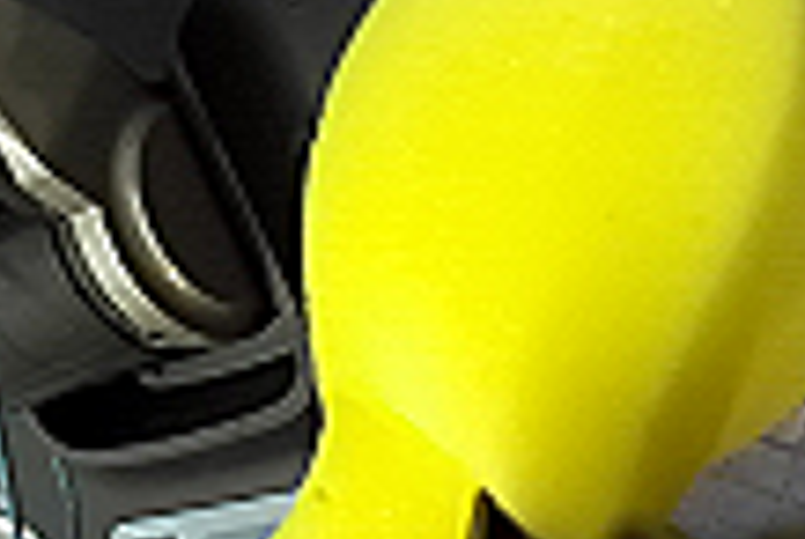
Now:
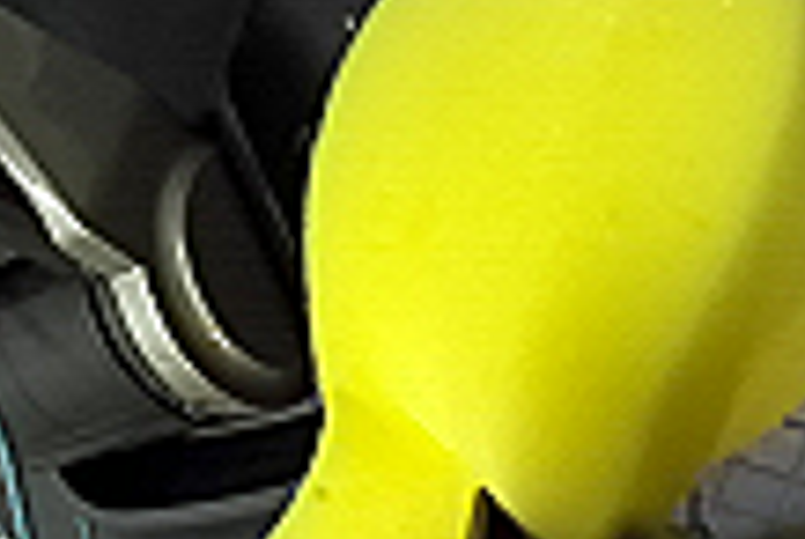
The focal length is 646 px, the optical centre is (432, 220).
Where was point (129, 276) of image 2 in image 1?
[85, 216]
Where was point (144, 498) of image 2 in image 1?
[115, 436]
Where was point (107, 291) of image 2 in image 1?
[69, 232]
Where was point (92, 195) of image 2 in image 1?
[52, 142]
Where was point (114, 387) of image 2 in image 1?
[81, 322]
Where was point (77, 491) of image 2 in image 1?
[52, 431]
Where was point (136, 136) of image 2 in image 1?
[95, 91]
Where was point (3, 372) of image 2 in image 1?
out of view
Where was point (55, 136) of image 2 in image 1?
[19, 88]
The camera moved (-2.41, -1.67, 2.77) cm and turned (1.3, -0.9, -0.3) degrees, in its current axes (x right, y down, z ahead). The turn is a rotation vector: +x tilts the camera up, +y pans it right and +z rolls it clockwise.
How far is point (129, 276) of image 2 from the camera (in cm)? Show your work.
In image 1: (85, 216)
Lens distortion: small
Corrected for the turn = (85, 216) rotated by (-1.3, 0.9, 0.3) degrees = (98, 229)
Disparity in y = 229 - 276 = -47 px
Pixels from centre = 229 - 220 = 9 px
Depth = (focal length * move down - pixels from centre * move ahead) / disparity = (646 * (-1.67) - 9 * 2.77) / (-47) = (-1078.82 - 24.93) / (-47) = -1103.75 / (-47) = 23.5 cm
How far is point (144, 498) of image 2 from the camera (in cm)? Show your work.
In image 1: (115, 436)
Lens distortion: small
Corrected for the turn = (115, 436) rotated by (-1.3, 0.9, 0.3) degrees = (124, 449)
Disparity in y = 449 - 498 = -49 px
Pixels from centre = 449 - 220 = 229 px
Depth = (focal length * move down - pixels from centre * move ahead) / disparity = (646 * (-1.67) - 229 * 2.77) / (-49) = (-1078.82 - 634.33) / (-49) = -1713.15 / (-49) = 35.0 cm
